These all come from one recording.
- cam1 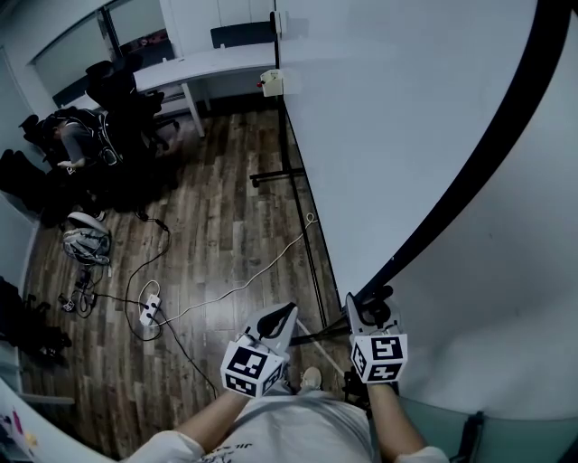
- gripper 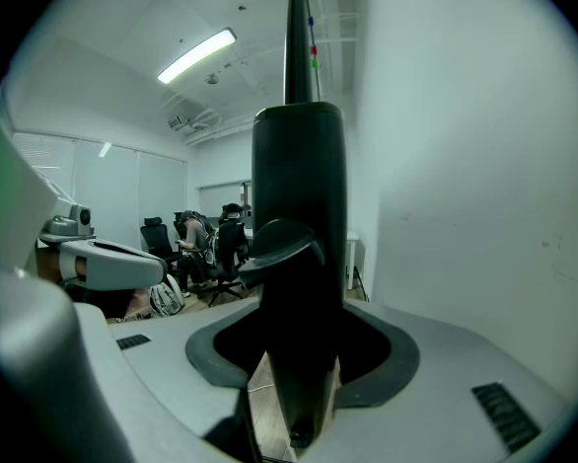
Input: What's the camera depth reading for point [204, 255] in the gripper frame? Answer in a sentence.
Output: Measured from the camera, point [204, 255] in the gripper frame is 1.66m away.
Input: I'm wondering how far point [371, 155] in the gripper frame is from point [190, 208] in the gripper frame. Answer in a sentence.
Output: Measured point to point, point [190, 208] in the gripper frame and point [371, 155] in the gripper frame are 3.92m apart.
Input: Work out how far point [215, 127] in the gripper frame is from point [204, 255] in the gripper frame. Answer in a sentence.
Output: Taking depth into account, point [215, 127] in the gripper frame and point [204, 255] in the gripper frame are 2.69m apart.
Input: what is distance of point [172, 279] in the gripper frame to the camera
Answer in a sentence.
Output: In camera coordinates, point [172, 279] in the gripper frame has a depth of 1.54m.
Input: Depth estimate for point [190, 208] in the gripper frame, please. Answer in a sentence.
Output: Point [190, 208] in the gripper frame is at a depth of 3.37m.
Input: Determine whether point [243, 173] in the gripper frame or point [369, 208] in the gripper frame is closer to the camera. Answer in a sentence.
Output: Depth-wise, of point [243, 173] in the gripper frame and point [369, 208] in the gripper frame, the nearer is point [369, 208] in the gripper frame.
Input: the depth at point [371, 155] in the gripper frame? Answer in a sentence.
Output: Seen from the camera, point [371, 155] in the gripper frame lies at a depth of 1.38m.
